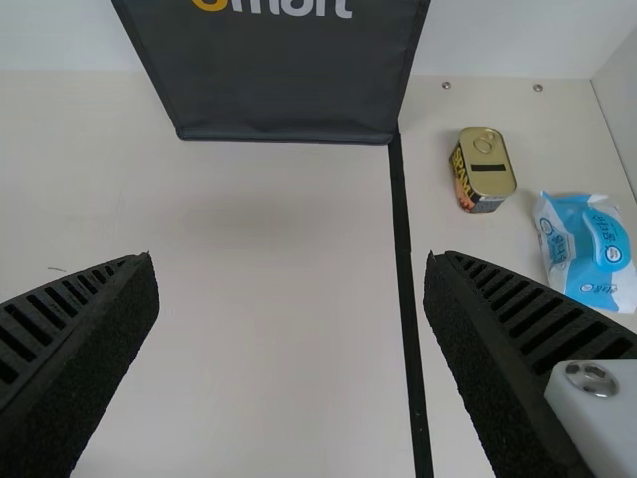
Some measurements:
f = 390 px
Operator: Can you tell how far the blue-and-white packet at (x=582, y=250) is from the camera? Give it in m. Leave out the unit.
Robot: 0.413
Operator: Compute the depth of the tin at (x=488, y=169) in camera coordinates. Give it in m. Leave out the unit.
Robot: 0.468
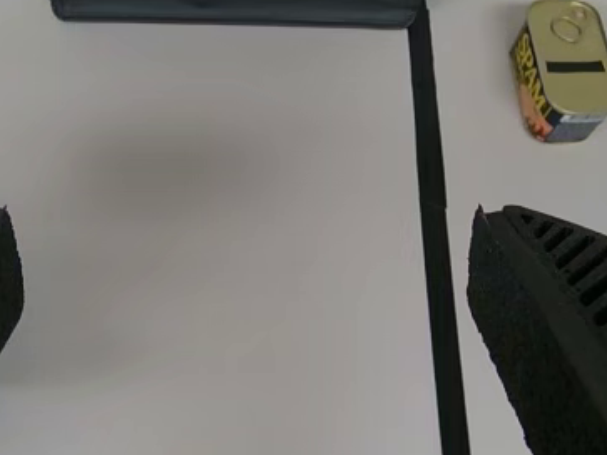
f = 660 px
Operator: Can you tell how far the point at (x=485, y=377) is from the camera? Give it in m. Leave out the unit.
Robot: 0.433
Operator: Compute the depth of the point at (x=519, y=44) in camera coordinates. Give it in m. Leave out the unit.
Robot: 0.501
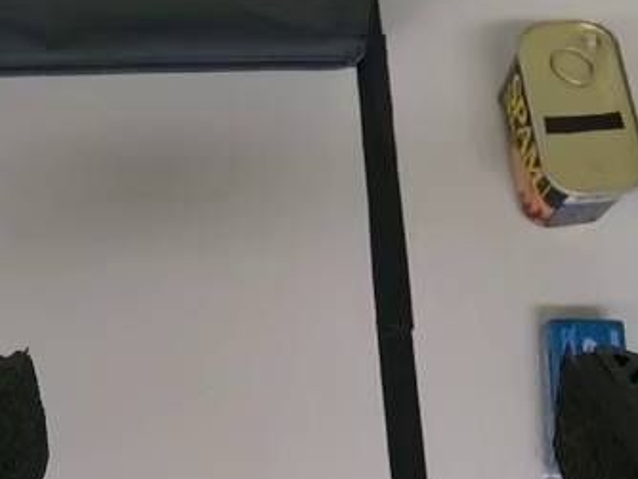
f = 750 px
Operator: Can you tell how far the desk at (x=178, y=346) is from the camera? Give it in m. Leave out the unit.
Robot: 0.385
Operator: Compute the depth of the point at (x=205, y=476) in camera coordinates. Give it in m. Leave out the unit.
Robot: 0.360
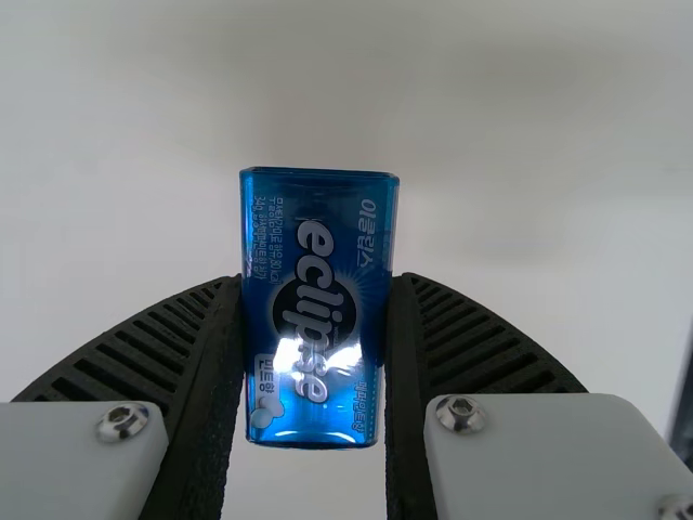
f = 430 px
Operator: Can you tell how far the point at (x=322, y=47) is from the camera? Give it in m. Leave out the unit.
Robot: 0.186
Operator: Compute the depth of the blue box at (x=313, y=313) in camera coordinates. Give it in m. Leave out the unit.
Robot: 0.106
